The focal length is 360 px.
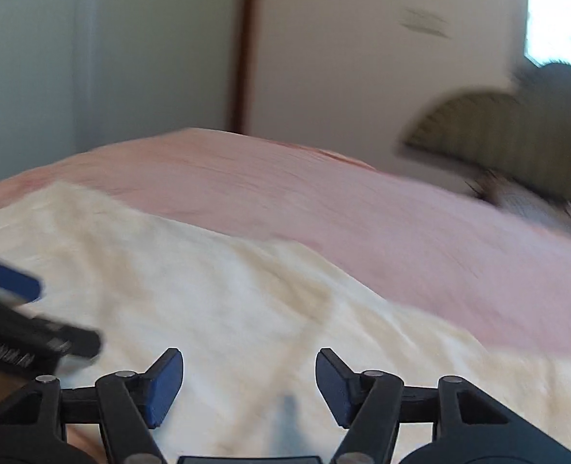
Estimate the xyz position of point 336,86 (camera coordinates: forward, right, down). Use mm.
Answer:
(1488, 228, -636)

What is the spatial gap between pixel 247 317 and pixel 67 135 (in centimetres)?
96.9

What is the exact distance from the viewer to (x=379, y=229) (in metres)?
0.519

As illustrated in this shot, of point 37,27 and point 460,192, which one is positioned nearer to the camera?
point 37,27

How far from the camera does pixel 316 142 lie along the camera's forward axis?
5.317ft

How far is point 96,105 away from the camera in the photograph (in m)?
0.988

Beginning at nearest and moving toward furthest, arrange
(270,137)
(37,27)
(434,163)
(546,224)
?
(37,27) < (546,224) < (434,163) < (270,137)

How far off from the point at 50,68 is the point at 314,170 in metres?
0.788

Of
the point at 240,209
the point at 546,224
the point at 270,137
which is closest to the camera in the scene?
the point at 240,209

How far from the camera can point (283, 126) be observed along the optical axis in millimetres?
1665

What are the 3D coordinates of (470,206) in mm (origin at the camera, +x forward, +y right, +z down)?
(703, 396, -63)

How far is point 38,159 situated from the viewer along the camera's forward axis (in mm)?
850

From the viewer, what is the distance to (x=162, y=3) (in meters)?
1.072

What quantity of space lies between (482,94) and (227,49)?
1.093m

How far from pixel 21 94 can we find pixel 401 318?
1.016 m

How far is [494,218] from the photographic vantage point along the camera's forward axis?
0.665m

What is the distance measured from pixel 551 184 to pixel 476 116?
0.403 m

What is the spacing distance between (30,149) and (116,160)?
0.451 meters

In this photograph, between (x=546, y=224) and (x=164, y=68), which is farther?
(x=164, y=68)

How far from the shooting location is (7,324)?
0.116 meters

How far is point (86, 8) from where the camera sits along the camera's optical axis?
32.00 inches

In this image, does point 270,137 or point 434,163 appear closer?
point 434,163

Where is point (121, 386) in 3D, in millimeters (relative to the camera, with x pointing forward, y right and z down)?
(80, -42, 39)
